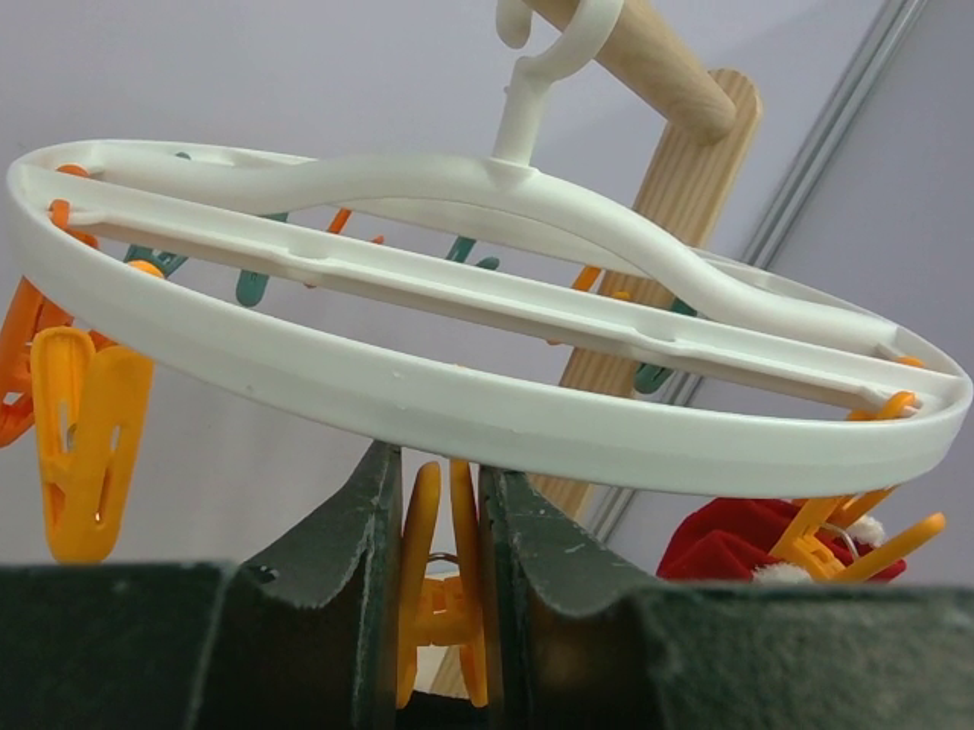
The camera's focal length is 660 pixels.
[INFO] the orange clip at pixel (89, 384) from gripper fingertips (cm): 8
